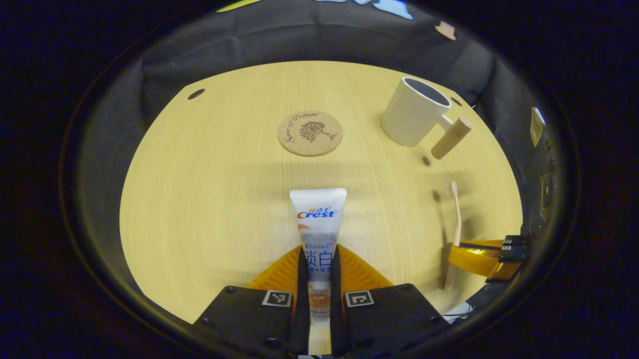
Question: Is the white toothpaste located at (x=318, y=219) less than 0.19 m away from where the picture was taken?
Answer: yes

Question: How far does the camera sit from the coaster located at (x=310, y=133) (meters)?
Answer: 0.23 m

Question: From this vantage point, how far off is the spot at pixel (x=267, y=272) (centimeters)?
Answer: 9 cm

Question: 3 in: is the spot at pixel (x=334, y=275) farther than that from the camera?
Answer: yes

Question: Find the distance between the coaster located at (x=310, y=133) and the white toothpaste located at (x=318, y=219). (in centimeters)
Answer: 17 cm

